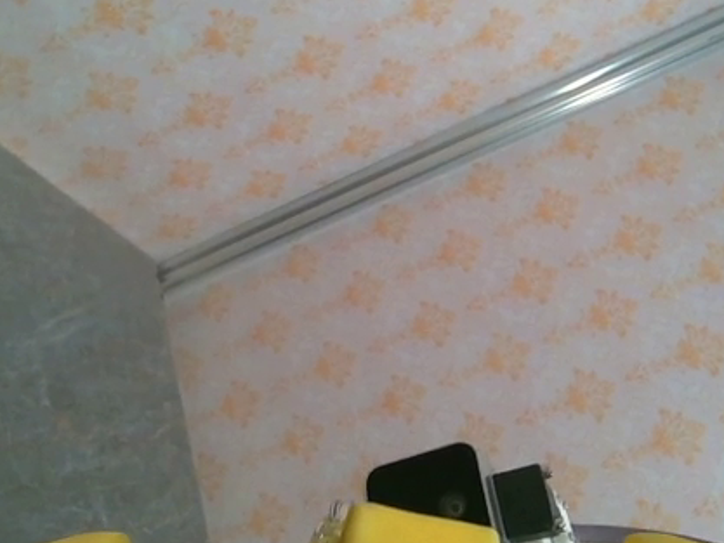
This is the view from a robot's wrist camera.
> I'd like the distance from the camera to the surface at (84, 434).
21.5 inches.
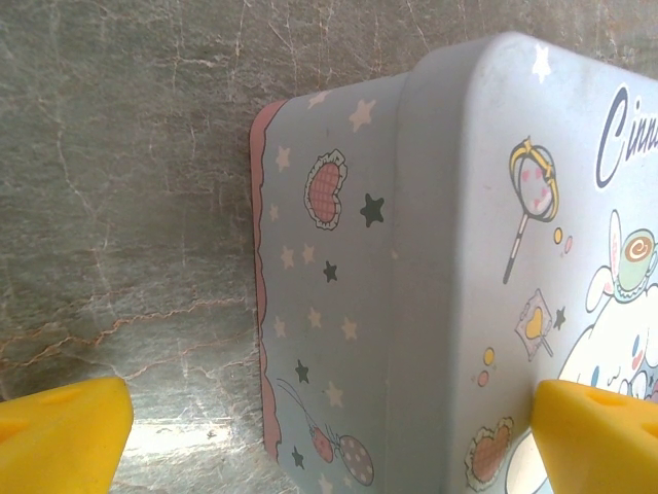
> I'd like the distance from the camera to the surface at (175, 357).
4.5 inches.
